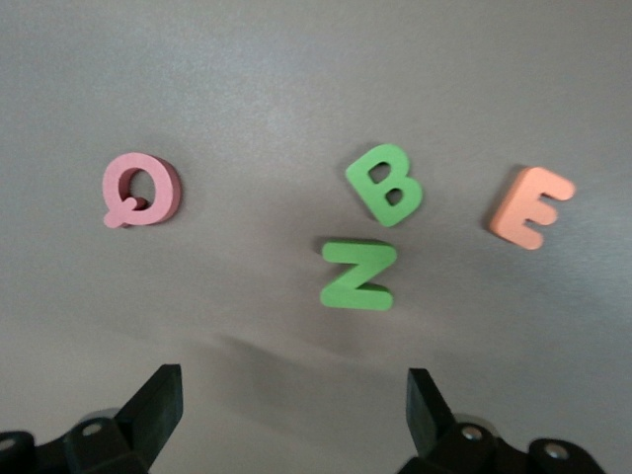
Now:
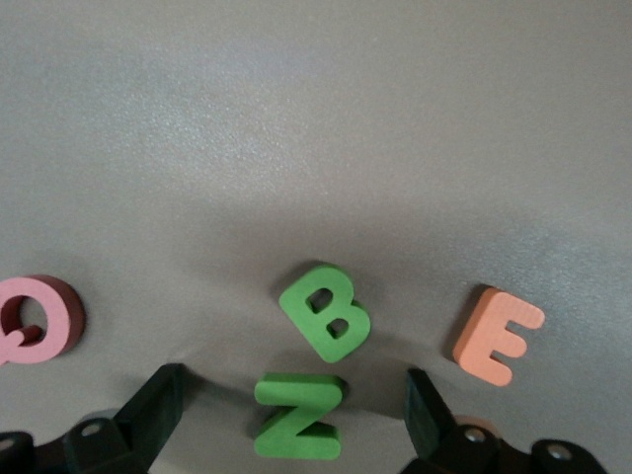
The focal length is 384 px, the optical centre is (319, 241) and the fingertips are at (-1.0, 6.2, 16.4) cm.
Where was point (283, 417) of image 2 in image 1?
[346, 273]
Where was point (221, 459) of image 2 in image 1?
[292, 310]
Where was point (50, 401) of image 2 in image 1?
[154, 261]
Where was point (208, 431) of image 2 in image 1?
[283, 286]
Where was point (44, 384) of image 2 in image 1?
[150, 247]
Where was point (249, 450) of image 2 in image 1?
[316, 301]
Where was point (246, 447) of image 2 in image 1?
[313, 299]
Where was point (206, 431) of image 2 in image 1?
[281, 286]
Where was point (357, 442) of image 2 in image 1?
[406, 300]
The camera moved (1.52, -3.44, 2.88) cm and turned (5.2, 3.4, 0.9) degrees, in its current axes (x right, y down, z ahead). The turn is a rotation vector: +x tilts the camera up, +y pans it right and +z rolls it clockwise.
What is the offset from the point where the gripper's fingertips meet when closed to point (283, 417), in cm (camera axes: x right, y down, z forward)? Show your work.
Same point in image 1: (346, 273)
Lens distortion: small
Without the rotation = (346, 273) rotated by (-5.2, -3.4, -0.9) degrees = (324, 308)
Disparity in y = 308 − 417 = -109 px
Pixels from centre = 308 − 241 = 67 px
Depth = (focal length × move down − pixels from centre × move ahead) ÷ disparity = (384 × (-3.44) − 67 × 2.88) ÷ (-109) = (-1320.96 − 192.96) ÷ (-109) = -1513.92 ÷ (-109) = 13.9 cm
Right of the camera = (x − centre x) × depth ÷ focal length = (283 − 319) × 13.9 ÷ 384 = -1.3 cm
Down from the camera = (y − centre y) × depth ÷ focal length = (417 − 241) × 13.9 ÷ 384 = 6.4 cm
From the fingertips = (right, down, depth) − fingertips = (-1.3, 6.4, 13.9) − (-1.0, 6.2, 16.4) = (-0.3, 0.2, -2.5) cm
Between the fingers? maybe
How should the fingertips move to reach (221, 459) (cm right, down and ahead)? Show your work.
Same point in image 1: (292, 310)
Lens distortion: small
Without the rotation = (292, 310) rotated by (-5.2, -3.4, -0.9) degrees = (270, 348)
Disparity in y = 348 − 459 = -111 px
Pixels from centre = 348 − 241 = 107 px
Depth = (focal length × move down − pixels from centre × move ahead) ÷ disparity = (384 × (-3.44) − 107 × 2.88) ÷ (-111) = (-1320.96 − 308.16) ÷ (-111) = -1629.12 ÷ (-111) = 14.7 cm
Right of the camera ≈ -3.8 cm
Down from the camera ≈ 8.5 cm
From the fingertips = (right, down, depth) − fingertips = (-3.8, 8.5, 14.7) − (-1.0, 6.2, 16.4) = (-2.8, 2.3, -1.7) cm
Between the fingers? no
